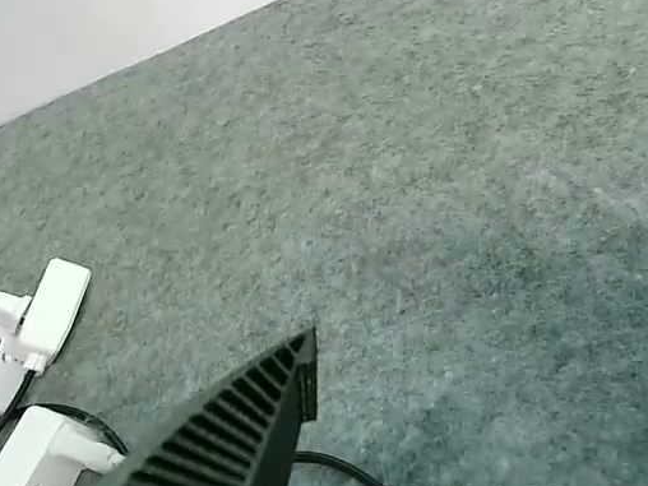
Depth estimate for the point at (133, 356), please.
~0.28 metres
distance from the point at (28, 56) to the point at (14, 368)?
~0.26 metres
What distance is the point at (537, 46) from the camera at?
~0.30 metres
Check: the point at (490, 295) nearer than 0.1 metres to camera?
no
